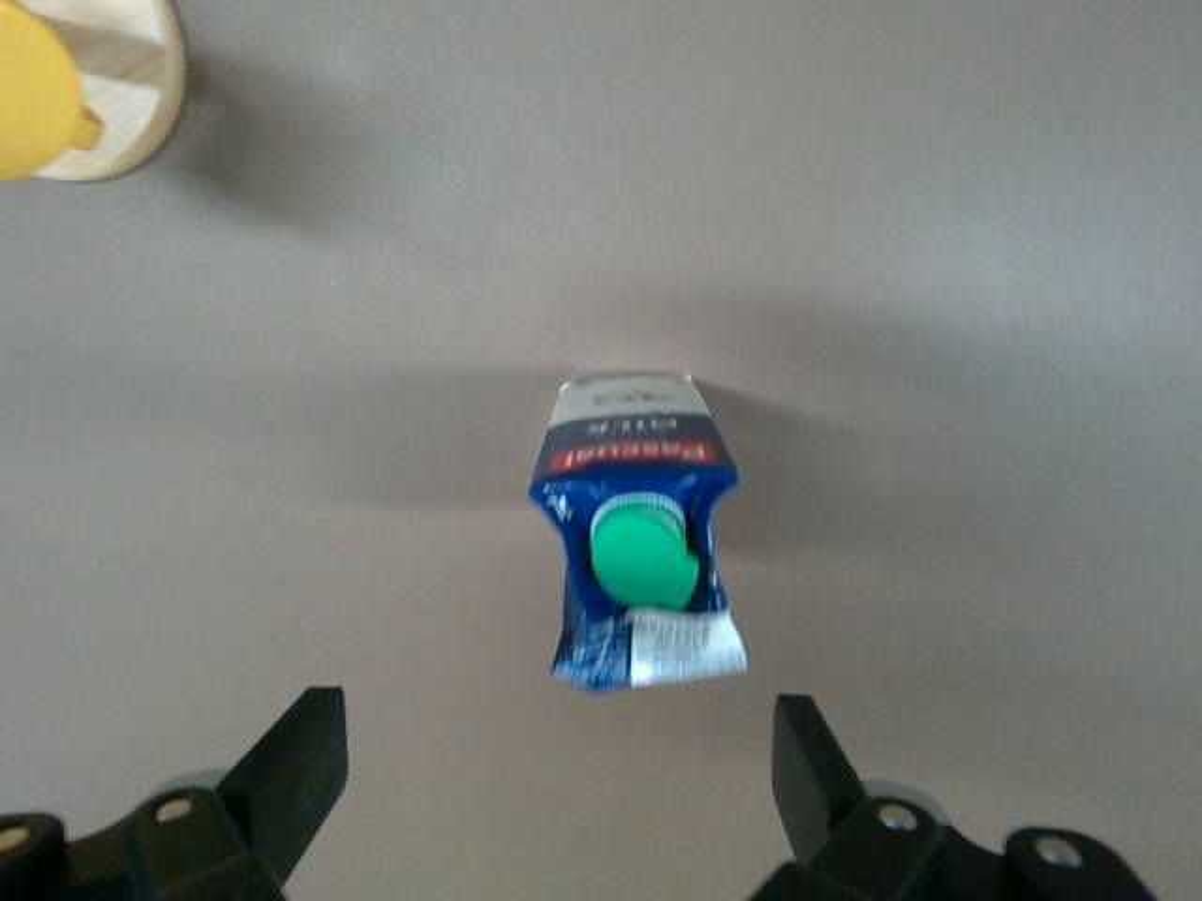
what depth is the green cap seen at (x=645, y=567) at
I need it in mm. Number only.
223
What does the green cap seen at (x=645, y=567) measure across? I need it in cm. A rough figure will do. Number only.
3
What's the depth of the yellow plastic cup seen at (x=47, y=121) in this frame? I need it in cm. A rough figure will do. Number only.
25
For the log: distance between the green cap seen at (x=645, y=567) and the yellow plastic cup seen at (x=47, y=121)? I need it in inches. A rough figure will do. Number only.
10
